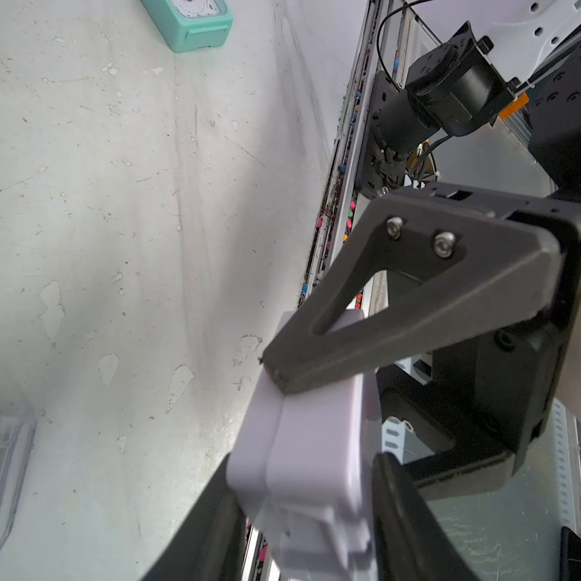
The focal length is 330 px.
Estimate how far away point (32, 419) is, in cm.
18.9
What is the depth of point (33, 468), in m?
0.18
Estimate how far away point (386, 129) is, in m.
0.41
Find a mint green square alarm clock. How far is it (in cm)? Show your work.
Pixel: (194, 22)
Endpoints: (157, 26), (230, 26)
Size in pixels = 230 − 157 = 73 px
Physical size ≈ 6.5 cm
Distance from the camera = focal length × physical size / size in pixels = 330 × 6.5 / 73 = 29.4 cm
